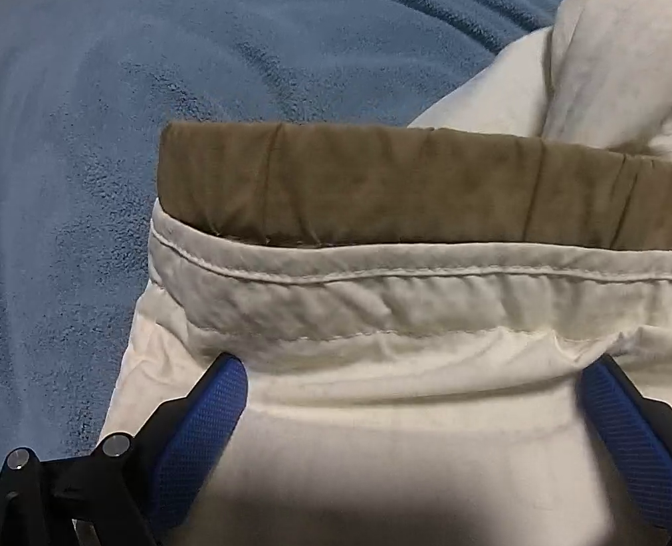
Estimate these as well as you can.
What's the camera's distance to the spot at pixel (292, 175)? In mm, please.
87
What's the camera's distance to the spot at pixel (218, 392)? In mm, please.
100
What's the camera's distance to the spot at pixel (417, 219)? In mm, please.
86
